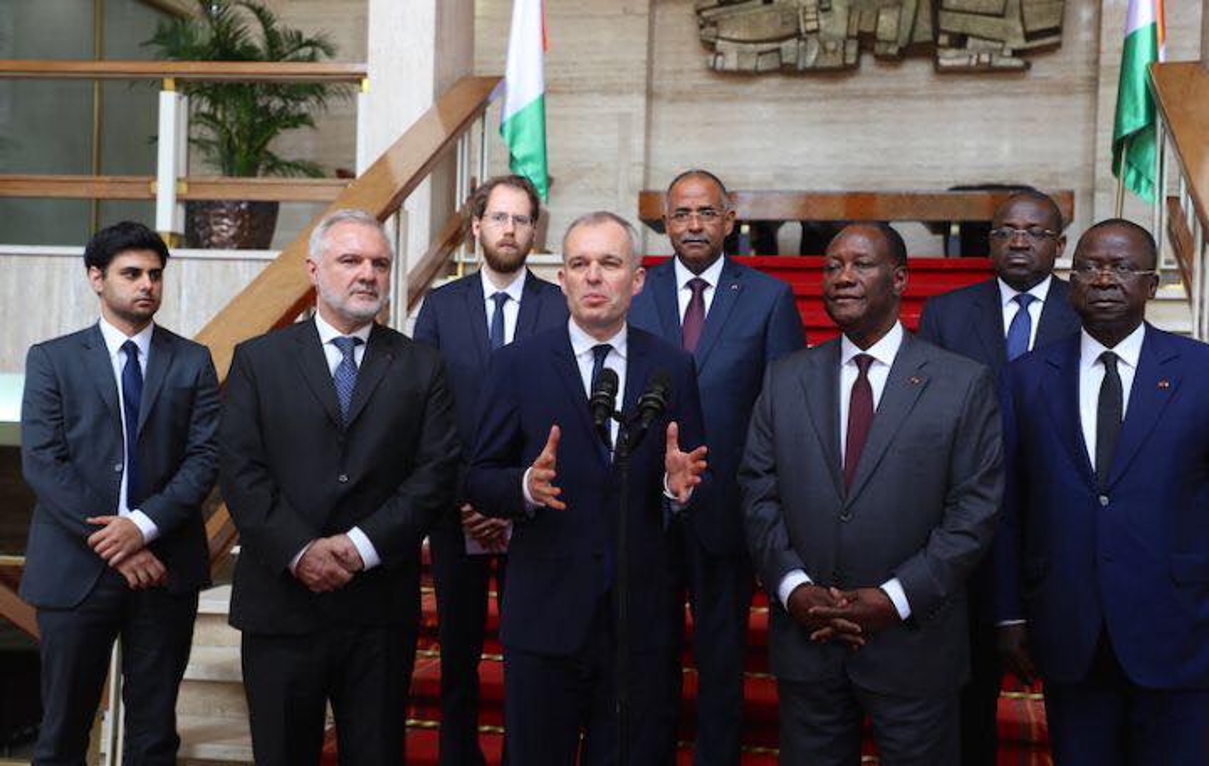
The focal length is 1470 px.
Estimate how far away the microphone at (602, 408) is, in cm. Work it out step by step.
Edges: (611, 369), (605, 446)
Real size across the line of sight ~ 15.2 cm
Size in the image = sqrt((611 - 605)**2 + (446 - 369)**2) = 77 px
Distance from the camera = focal length * real size / size in the image = 1470 * 15.2 / 77 = 290.2 cm
